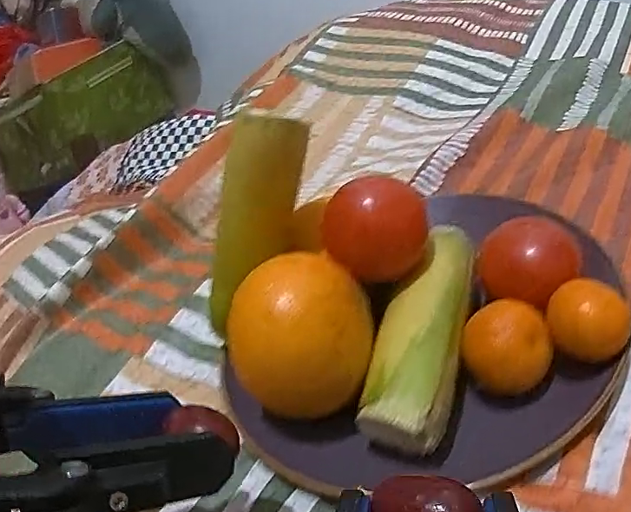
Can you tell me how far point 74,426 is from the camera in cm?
14.6

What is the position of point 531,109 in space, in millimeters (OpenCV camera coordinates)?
(162, -122, 389)

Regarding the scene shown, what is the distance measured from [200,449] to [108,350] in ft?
0.651

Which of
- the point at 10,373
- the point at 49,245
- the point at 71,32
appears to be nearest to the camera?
the point at 10,373

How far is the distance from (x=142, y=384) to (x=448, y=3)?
1.666 ft

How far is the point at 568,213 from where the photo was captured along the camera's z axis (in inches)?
11.79

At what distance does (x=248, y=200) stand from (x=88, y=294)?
0.190 m

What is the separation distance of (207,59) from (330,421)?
160.2cm

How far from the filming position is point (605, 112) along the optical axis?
368mm

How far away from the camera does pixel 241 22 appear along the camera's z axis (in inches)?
58.38

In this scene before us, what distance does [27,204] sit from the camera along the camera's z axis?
1.599 metres

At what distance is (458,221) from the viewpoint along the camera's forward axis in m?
0.296

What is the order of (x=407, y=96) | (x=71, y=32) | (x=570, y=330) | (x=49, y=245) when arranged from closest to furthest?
(x=570, y=330)
(x=49, y=245)
(x=407, y=96)
(x=71, y=32)

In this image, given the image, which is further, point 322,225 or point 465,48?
point 465,48

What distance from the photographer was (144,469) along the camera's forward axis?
122mm

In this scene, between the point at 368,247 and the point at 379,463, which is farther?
the point at 368,247

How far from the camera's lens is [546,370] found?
0.629 ft

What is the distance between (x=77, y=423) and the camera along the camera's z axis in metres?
0.147

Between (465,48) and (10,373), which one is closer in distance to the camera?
(10,373)

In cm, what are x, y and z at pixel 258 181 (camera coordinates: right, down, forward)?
(-2.5, -3.2, 22.6)

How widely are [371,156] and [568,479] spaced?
0.301m

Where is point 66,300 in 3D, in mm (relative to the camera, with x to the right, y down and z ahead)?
(-177, 22, 352)

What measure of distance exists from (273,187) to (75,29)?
1517mm
